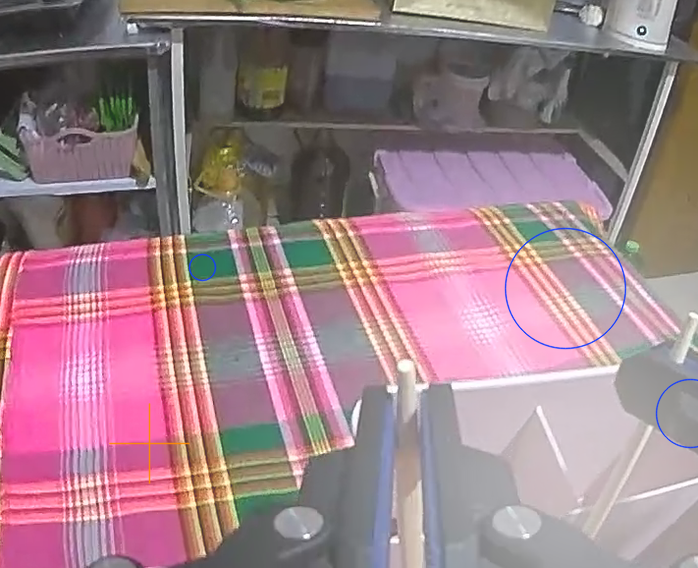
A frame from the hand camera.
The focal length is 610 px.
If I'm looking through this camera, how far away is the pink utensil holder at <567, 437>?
22.4 centimeters
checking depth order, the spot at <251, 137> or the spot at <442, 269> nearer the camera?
The spot at <442, 269>
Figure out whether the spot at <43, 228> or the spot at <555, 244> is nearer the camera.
The spot at <555, 244>
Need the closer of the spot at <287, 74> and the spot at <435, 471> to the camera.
The spot at <435, 471>
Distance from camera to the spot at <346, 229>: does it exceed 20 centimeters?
Yes
